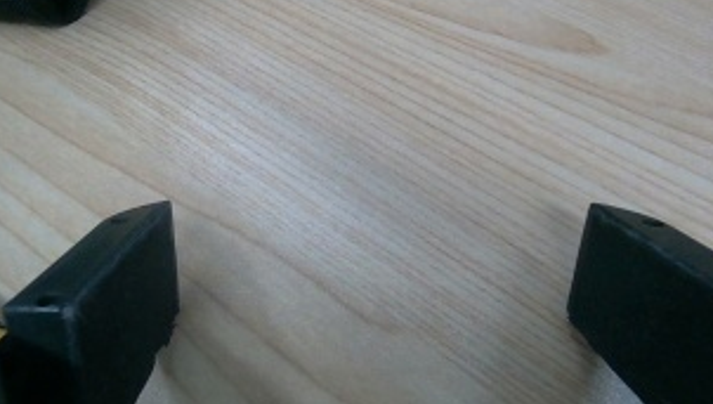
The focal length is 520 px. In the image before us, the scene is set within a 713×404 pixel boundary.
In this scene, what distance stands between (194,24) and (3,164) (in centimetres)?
6.0

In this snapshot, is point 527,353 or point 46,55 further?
point 46,55

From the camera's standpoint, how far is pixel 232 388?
0.093 m

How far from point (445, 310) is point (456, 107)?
51 millimetres

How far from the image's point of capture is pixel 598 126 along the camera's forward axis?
126mm

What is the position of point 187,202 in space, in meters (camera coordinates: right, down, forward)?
(-0.037, 0.000, 0.111)

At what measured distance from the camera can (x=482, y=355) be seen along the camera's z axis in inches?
3.87

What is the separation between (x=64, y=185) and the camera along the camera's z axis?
0.112 metres

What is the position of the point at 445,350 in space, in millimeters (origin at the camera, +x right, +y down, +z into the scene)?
(17, 28, 98)

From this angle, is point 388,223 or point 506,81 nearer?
point 388,223

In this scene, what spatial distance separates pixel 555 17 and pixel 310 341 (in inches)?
4.31

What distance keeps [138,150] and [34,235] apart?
2.9cm

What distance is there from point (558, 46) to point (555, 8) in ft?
0.047

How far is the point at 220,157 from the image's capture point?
117 millimetres

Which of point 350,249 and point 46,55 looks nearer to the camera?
point 350,249

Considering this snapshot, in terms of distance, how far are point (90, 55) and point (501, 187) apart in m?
0.109

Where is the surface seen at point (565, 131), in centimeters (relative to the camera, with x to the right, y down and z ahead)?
(4.9, -1.7, 12.5)

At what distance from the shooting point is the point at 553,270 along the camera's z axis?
0.108 meters

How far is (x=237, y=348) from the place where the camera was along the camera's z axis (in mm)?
96

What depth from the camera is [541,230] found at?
112 mm

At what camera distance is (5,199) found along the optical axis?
4.31 inches
